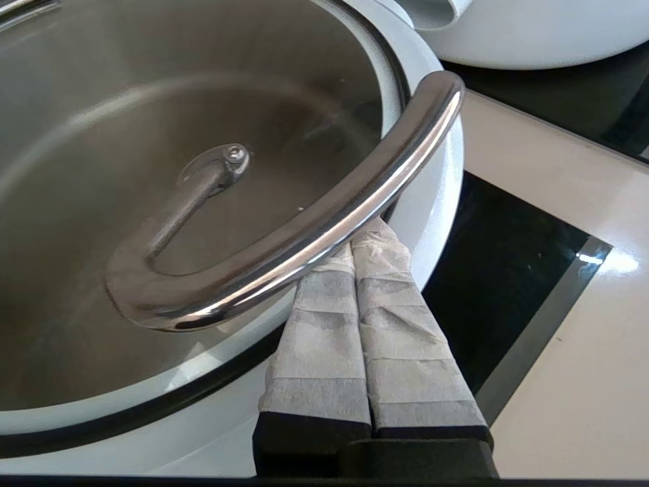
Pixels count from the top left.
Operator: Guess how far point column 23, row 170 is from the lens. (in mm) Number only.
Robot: 298
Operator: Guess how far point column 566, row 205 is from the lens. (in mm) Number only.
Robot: 341
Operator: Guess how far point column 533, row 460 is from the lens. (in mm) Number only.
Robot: 250
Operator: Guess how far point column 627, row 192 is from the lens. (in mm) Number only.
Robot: 344
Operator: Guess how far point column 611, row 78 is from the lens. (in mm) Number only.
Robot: 407
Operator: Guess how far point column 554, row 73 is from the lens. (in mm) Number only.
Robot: 412
